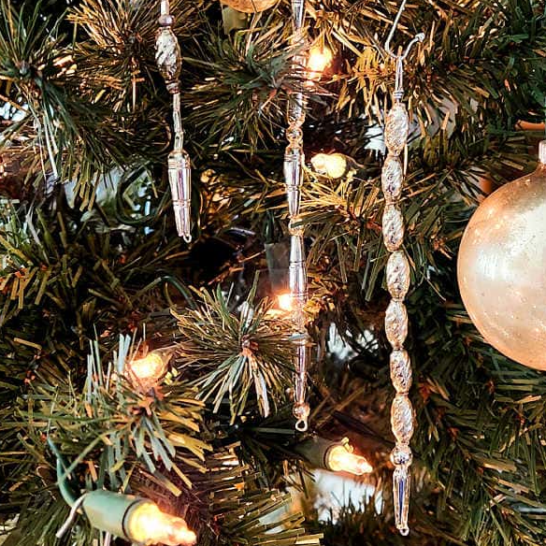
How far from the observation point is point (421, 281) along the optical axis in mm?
473

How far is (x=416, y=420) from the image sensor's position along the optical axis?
0.48 metres

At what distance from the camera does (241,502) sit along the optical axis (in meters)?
0.39

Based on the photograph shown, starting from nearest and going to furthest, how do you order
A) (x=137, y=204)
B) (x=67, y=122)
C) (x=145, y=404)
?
(x=145, y=404) → (x=67, y=122) → (x=137, y=204)

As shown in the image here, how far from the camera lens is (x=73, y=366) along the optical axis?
45 centimetres

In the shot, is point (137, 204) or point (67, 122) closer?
point (67, 122)

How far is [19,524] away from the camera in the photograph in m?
0.40

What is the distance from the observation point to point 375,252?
17.1 inches

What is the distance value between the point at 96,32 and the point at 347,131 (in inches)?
6.5

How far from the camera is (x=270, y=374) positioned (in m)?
0.37

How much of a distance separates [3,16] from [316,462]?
237 millimetres

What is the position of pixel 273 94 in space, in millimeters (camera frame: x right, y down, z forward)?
(0, -70, 394)

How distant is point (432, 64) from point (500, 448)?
18 centimetres

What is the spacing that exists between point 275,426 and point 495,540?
0.36 feet

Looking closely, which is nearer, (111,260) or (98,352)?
(98,352)

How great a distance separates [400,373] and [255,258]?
13 cm

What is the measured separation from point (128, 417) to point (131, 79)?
149 millimetres

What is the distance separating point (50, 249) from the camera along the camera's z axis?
17.6 inches

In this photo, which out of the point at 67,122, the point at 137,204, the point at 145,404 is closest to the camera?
the point at 145,404

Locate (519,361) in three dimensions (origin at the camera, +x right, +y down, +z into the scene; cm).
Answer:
(10, 4, 41)

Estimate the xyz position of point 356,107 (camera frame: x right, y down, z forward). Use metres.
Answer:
(0.04, -0.08, 0.50)

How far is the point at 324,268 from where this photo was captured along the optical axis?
469mm
